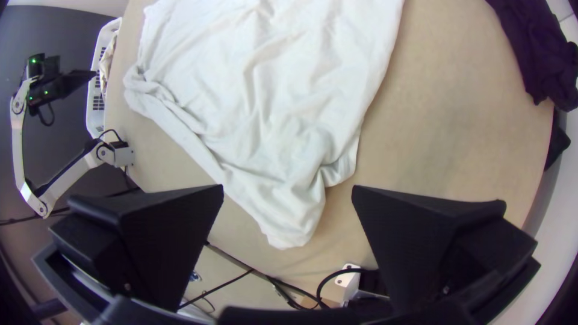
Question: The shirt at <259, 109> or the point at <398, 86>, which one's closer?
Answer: point at <398, 86>

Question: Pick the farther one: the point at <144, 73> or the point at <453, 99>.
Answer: point at <144, 73>

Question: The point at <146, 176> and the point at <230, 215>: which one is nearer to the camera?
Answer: point at <230, 215>

